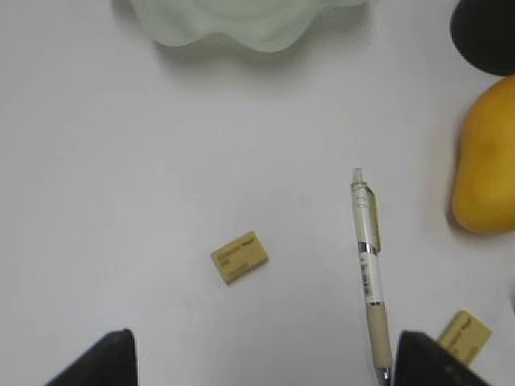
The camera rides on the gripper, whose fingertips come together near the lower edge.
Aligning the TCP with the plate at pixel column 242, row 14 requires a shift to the left.
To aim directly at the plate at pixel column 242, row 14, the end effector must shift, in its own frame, up.
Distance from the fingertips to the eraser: 21.7 cm.
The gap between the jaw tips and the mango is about 26.2 cm.
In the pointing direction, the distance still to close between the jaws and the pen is 20.4 cm.
